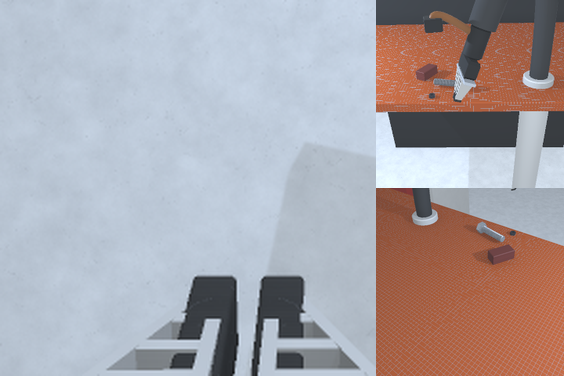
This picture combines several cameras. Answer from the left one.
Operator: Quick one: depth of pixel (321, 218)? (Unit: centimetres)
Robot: roughly 108.6 cm
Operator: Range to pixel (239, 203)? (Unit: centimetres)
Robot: roughly 110.7 cm
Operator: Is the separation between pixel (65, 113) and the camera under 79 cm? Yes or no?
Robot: no
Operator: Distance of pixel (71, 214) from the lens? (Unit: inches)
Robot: roughly 45.4 in
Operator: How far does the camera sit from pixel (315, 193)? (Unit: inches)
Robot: roughly 42.7 in
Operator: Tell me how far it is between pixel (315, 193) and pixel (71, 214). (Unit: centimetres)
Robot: roughly 34.4 cm
